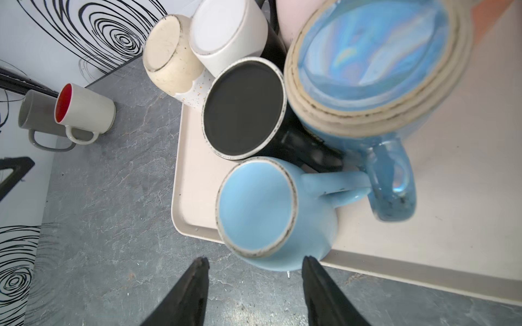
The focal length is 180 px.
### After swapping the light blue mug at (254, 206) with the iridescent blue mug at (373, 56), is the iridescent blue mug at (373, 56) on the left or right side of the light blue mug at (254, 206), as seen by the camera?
left

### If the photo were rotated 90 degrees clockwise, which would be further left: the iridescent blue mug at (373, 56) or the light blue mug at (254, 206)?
the light blue mug

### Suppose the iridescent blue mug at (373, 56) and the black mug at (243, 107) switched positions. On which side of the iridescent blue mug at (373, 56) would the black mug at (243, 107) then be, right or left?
right

